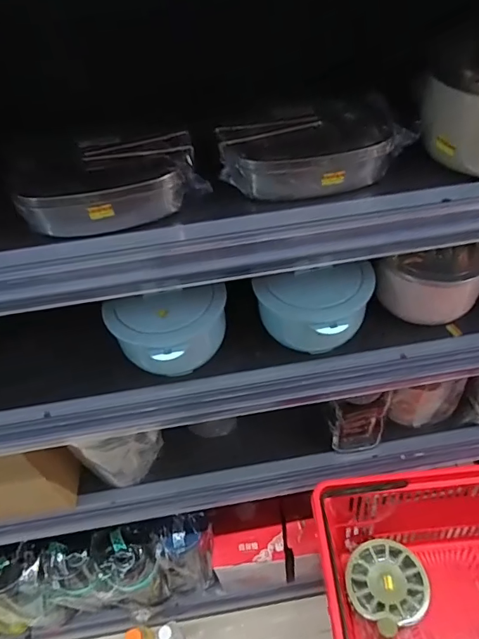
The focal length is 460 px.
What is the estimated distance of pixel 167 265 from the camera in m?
0.56

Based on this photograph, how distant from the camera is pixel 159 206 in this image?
17.75 inches

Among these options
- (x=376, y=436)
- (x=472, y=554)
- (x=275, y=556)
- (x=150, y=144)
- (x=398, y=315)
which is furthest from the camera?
(x=275, y=556)

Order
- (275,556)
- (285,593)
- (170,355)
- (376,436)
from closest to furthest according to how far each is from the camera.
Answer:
(170,355)
(376,436)
(275,556)
(285,593)

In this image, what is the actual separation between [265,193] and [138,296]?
21.3 centimetres

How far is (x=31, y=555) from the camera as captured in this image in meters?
0.94

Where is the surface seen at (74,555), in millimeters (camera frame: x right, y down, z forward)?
(-337, 480, 938)

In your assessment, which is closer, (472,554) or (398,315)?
(398,315)

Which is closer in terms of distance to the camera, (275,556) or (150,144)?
(150,144)

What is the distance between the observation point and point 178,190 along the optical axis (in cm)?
43.4

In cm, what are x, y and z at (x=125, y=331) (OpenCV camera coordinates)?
(-13.6, 1.5, 55.0)

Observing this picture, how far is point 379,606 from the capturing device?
30.73 inches

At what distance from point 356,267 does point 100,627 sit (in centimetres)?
112.1

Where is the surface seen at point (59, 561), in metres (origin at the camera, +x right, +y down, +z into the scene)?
(-0.365, 0.492, 0.934)

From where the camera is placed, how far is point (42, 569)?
93.4 cm

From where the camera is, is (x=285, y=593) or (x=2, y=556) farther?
(x=285, y=593)

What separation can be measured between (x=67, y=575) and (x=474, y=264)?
948mm

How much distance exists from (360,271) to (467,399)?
0.41 metres

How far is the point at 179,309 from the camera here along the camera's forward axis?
0.56 meters

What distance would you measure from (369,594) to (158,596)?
598mm

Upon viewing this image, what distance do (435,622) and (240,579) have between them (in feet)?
1.49

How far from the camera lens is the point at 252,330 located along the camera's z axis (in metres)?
0.63

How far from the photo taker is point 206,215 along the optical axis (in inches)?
18.30
